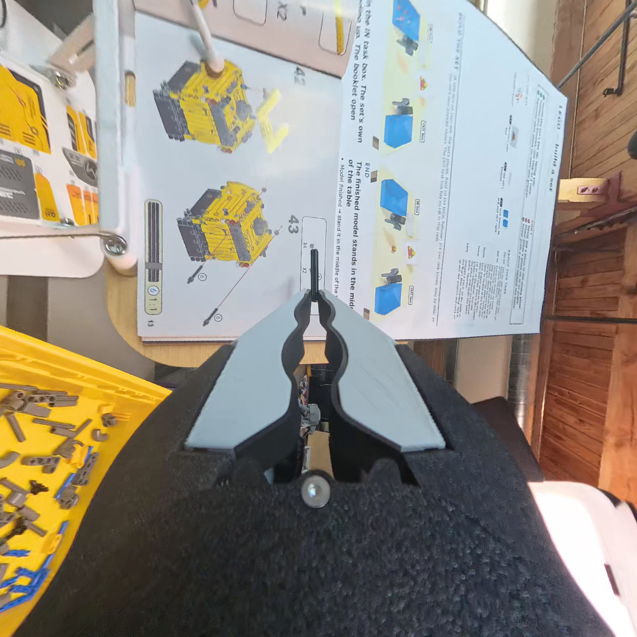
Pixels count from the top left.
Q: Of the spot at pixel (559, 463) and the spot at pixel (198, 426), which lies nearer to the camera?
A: the spot at pixel (198, 426)
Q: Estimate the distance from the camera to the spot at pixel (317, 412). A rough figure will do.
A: approximately 166 centimetres
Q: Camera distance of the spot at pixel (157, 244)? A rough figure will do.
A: approximately 16 centimetres
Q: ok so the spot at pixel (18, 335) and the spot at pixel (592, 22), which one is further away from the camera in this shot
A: the spot at pixel (592, 22)
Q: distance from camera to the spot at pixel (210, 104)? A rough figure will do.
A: approximately 17 centimetres
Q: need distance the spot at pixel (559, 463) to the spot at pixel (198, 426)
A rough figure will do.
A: approximately 439 centimetres
